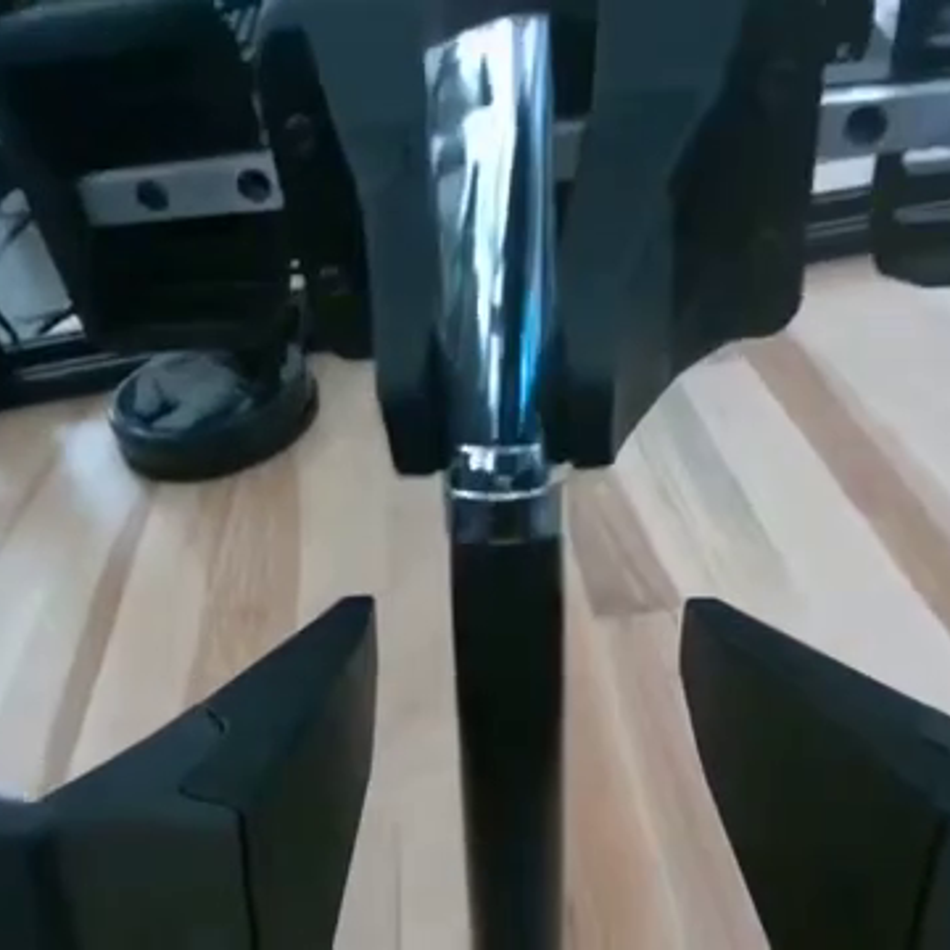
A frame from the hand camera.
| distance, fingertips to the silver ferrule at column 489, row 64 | 6.5cm. |
